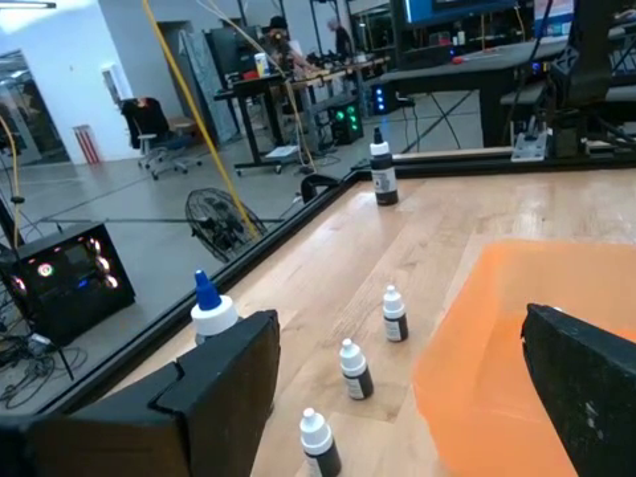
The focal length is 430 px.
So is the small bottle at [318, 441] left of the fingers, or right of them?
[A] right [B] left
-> [B] left
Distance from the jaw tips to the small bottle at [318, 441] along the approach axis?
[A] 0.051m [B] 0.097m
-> [B] 0.097m
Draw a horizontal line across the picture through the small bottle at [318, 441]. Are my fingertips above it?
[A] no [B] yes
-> [B] yes
